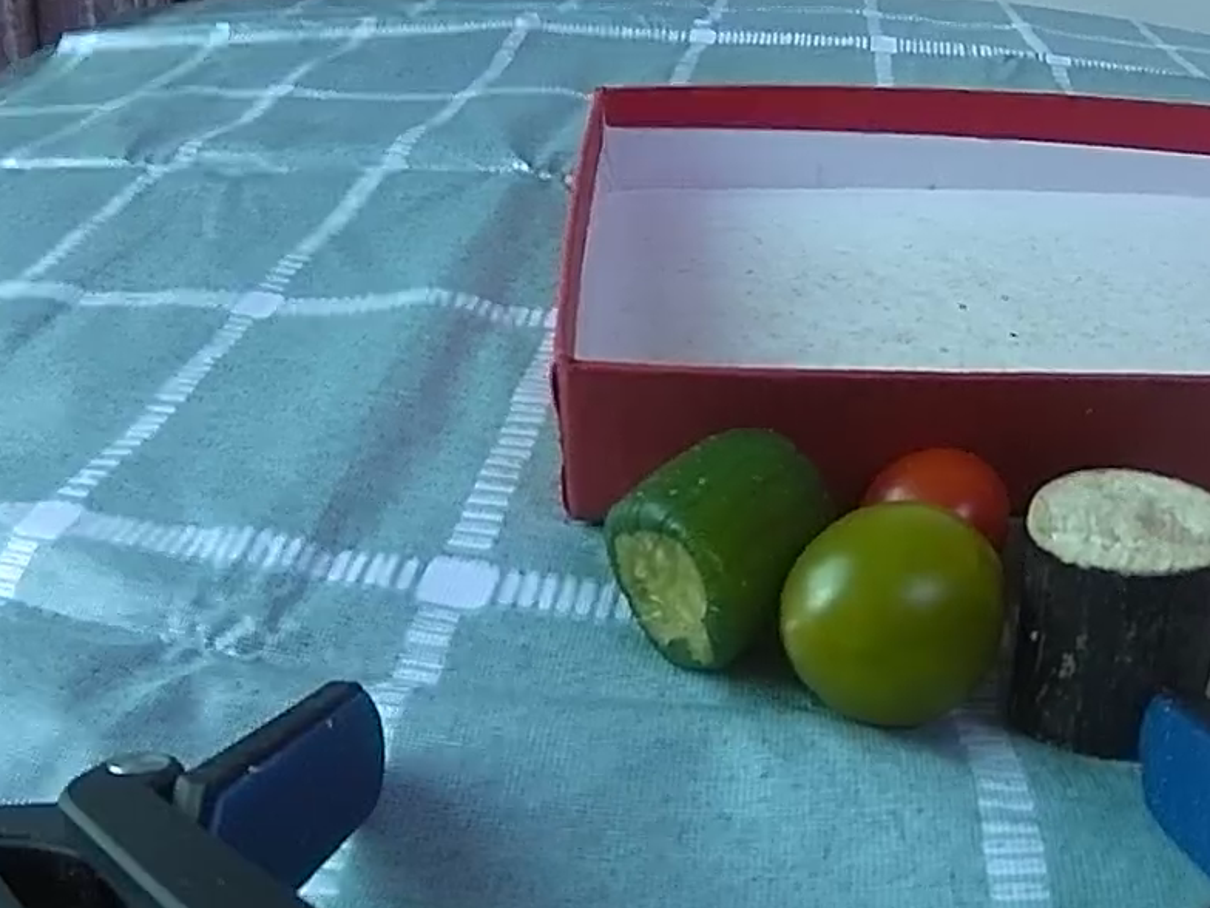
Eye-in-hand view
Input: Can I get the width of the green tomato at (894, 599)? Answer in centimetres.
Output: About 3.2 cm.
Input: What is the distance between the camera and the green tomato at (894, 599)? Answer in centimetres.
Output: About 16.0 cm.
